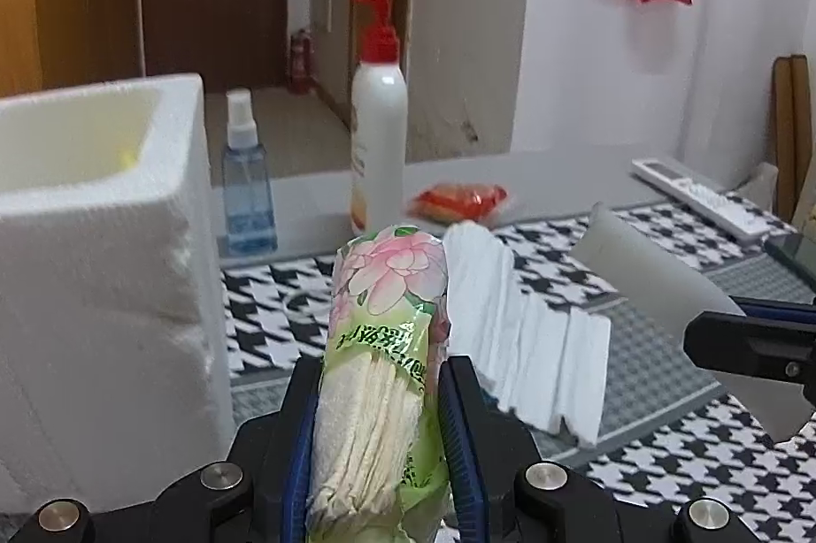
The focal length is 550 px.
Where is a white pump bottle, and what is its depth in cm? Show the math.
Pixel: (378, 139)
Edge pixels: (351, 111), (407, 111)
Span in pixels = 407 - 351 = 56 px
Physical span ≈ 4.2 cm
Depth = focal length · physical span / span in pixels = 550 · 4.2 / 56 = 41.2 cm
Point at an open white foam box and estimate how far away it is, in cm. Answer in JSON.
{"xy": [24, 307], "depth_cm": 15.1}
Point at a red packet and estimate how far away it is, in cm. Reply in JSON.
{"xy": [458, 201], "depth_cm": 47.7}
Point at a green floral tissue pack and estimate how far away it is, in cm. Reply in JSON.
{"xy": [391, 289], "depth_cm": 10.9}
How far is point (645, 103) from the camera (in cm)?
163.5
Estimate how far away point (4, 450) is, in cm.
17.6
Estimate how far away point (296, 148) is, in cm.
275.2
